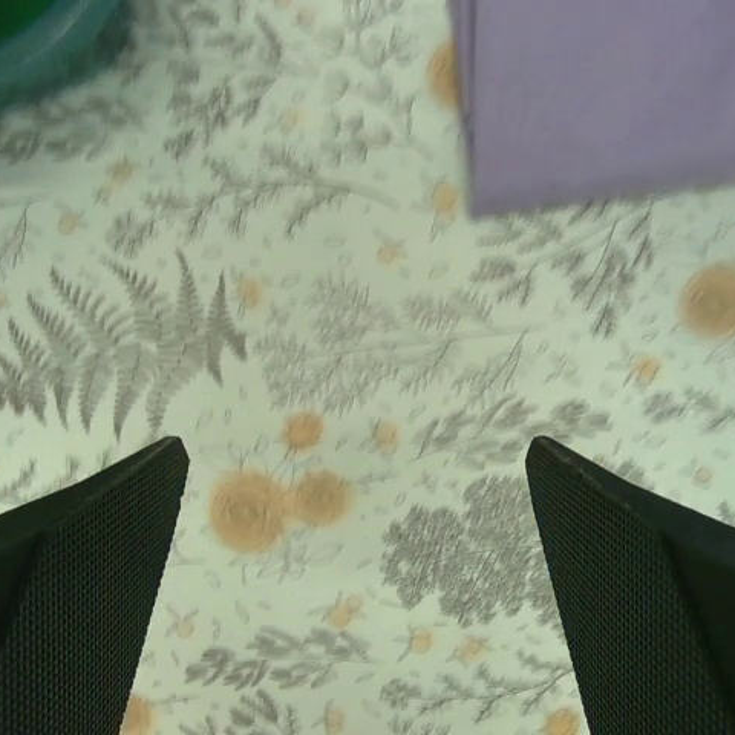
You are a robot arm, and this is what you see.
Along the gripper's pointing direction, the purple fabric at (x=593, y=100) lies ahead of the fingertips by twenty-three centimetres.
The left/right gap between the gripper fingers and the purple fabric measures twelve centimetres to the right.
